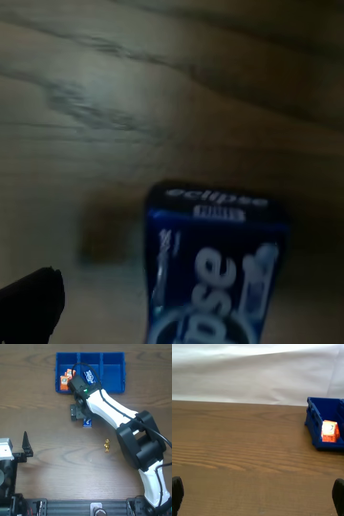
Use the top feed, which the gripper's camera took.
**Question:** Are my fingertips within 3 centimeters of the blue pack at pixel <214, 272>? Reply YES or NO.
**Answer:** YES

